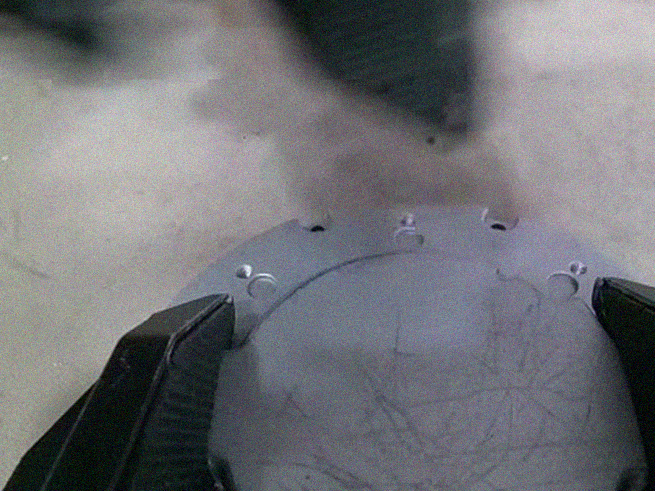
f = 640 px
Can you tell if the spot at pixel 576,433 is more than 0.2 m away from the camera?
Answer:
no
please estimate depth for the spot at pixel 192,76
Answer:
0.185 m
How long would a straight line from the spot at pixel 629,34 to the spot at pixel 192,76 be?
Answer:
0.131 m
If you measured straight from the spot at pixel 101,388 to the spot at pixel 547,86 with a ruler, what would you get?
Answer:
0.150 m
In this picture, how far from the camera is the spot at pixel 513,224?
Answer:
0.116 m
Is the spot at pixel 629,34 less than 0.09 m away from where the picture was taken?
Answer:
no
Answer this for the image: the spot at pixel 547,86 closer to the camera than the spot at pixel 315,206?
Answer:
no
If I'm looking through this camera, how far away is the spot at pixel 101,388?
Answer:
0.073 m
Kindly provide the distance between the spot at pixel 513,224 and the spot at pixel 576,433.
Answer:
0.042 m
